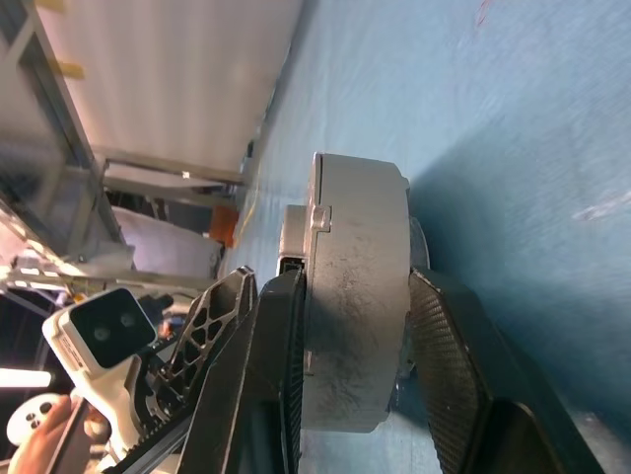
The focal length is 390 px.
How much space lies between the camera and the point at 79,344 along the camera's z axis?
208 mm

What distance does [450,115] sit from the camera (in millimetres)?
147

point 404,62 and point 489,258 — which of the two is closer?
point 489,258

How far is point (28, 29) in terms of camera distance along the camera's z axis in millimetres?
645

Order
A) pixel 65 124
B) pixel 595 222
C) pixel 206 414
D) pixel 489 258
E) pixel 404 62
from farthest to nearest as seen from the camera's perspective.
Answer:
1. pixel 65 124
2. pixel 404 62
3. pixel 489 258
4. pixel 595 222
5. pixel 206 414

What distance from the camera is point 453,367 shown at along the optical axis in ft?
0.22

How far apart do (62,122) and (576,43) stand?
96.2 centimetres

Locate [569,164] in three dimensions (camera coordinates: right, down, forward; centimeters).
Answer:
(6.2, -1.7, 9.1)

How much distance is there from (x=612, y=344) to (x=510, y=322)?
26 millimetres

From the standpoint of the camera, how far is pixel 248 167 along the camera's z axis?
94.2cm

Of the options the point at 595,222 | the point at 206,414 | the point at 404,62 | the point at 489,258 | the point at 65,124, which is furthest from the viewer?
the point at 65,124

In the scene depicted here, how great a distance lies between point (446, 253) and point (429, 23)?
11.3 cm

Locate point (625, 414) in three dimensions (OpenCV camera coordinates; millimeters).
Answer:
(59, 33, 71)

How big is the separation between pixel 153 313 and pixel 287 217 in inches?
6.90

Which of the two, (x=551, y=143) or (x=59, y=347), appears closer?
(x=551, y=143)

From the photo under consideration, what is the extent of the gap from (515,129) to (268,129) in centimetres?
68.6

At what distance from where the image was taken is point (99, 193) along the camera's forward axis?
3.295 feet

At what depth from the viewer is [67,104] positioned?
0.80m

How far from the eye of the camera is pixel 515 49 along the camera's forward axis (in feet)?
0.39

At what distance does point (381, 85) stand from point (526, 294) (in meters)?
0.16

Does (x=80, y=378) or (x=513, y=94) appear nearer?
(x=513, y=94)

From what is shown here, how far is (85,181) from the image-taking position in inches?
37.55

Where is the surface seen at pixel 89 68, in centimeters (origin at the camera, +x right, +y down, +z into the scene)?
(-44.5, -34.0, 77.7)
